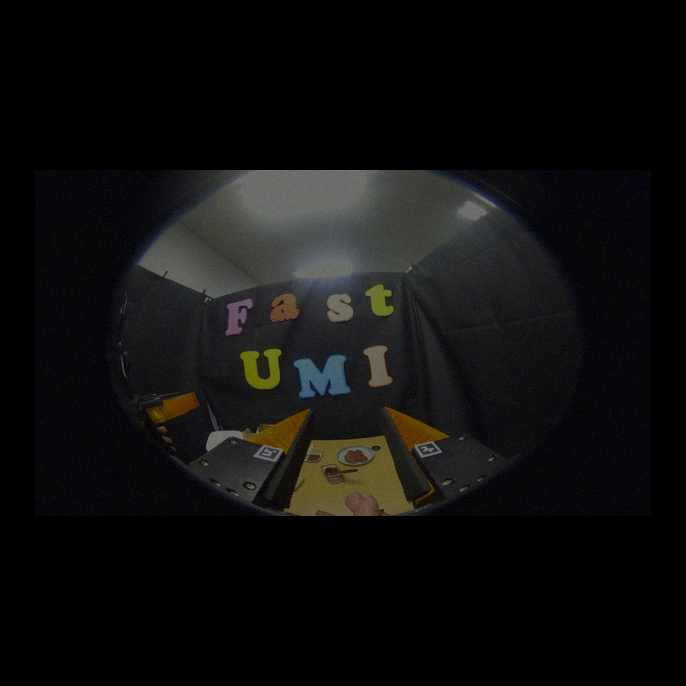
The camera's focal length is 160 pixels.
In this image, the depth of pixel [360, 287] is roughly 1136 mm.
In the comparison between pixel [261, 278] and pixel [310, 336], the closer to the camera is pixel [310, 336].
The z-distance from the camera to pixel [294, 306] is 1052 mm.
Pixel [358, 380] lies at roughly 961 mm from the camera.
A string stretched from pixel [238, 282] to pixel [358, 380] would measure 2997 mm.
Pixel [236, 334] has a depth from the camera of 979 mm.
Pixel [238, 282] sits 2243 mm from the camera.
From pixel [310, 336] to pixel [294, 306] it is 292 mm.
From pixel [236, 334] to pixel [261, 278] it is 2474 mm.
